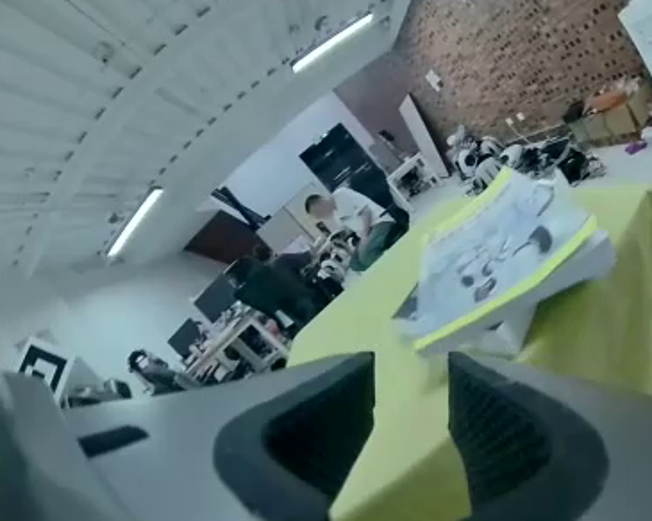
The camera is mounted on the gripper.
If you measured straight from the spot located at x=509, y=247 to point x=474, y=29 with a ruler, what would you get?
339.7 cm.

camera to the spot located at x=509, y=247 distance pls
21.6 cm.

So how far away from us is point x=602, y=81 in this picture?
113.6 cm.

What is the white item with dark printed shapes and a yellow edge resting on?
It is resting on the table in front of the gripper.

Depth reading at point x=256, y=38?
244.6 cm.

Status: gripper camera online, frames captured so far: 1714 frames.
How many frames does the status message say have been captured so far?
1714 frames

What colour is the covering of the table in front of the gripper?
It is yellow-green.

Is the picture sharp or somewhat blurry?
The picture is somewhat blurry, with soft detail throughout.

